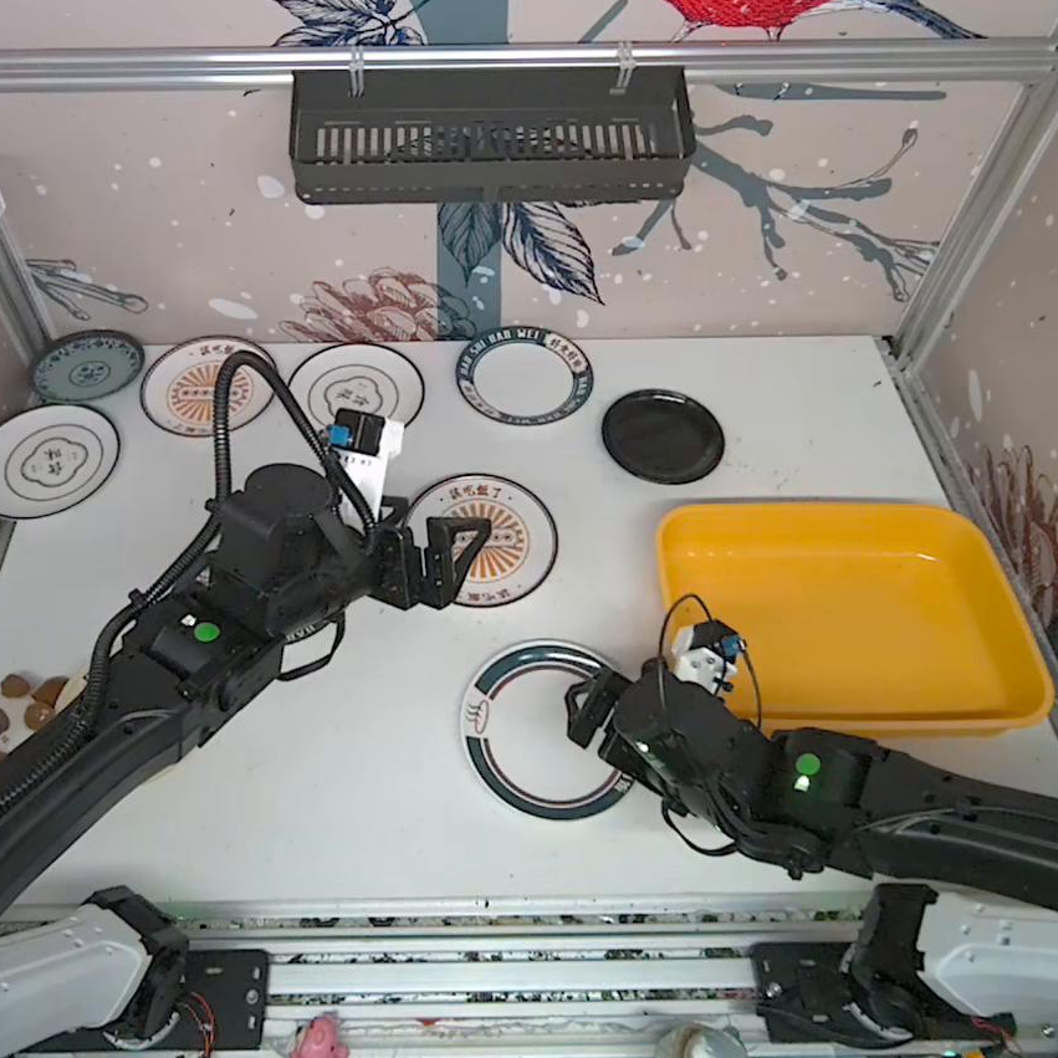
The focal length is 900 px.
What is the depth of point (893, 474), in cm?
109.7
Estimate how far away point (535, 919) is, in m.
0.807
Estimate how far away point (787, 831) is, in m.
0.574
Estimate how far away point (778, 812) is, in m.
0.579
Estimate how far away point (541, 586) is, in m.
0.979
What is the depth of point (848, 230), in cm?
113.6
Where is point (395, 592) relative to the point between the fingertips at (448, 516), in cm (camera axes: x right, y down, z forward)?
-4.1, 4.8, -8.7
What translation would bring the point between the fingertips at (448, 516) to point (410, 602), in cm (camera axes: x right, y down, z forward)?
-2.9, 5.4, -9.5
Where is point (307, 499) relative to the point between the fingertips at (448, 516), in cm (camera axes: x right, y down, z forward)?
-9.5, -2.8, -17.2
